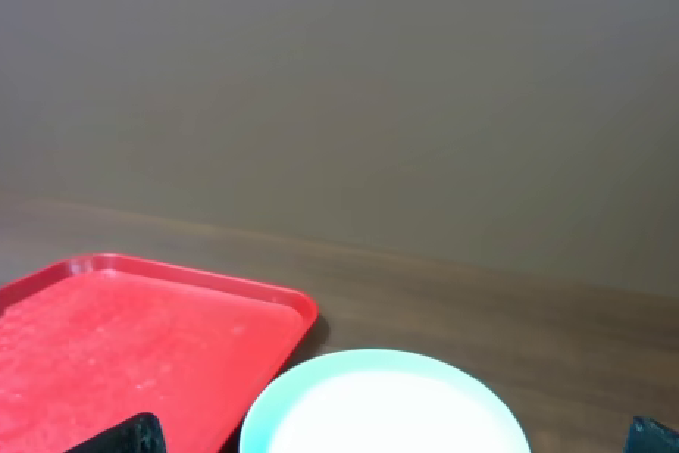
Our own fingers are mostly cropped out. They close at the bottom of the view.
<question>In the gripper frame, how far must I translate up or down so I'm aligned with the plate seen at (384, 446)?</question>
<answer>Down by 17.9 cm</answer>
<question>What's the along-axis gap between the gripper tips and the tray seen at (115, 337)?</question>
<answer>27.9 cm</answer>
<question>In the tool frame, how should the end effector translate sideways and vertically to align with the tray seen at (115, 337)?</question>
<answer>Left by 24.8 cm, then down by 16.2 cm</answer>
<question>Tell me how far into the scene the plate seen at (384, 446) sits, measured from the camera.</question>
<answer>32.7 cm</answer>
